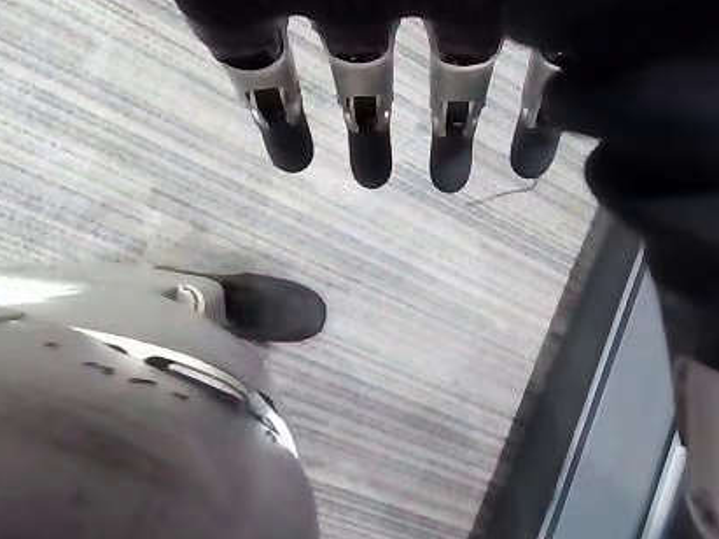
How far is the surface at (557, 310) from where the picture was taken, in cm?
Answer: 50.7 centimeters
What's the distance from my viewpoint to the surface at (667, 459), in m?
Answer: 0.379 meters
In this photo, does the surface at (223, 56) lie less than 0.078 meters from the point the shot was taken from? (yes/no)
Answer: no
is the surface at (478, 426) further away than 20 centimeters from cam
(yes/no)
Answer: yes
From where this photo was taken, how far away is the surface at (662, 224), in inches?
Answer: 2.4 inches
